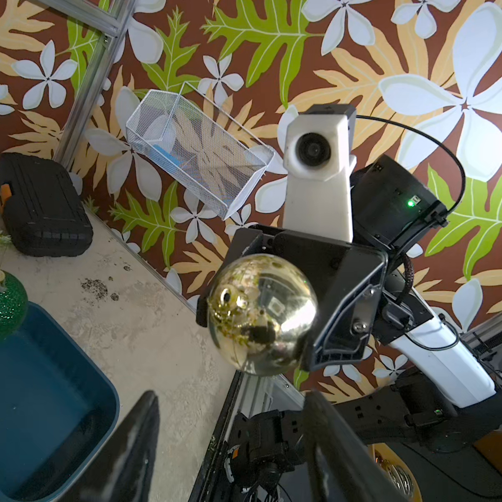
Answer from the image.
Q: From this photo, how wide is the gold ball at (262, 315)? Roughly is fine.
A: 5 centimetres
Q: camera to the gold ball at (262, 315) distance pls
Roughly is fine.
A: 12 centimetres
